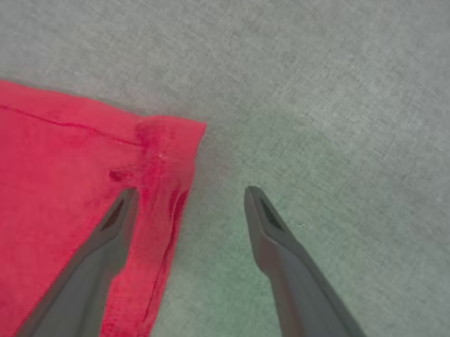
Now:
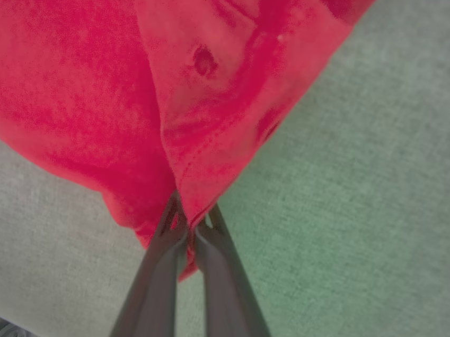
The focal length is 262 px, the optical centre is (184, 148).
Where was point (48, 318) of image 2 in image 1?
out of view
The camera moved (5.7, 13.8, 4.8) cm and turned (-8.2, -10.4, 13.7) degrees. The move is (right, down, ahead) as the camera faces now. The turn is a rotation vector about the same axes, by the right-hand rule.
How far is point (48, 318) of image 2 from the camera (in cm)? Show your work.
In image 1: out of view, so can't triangulate
Depth: about 14.7 cm
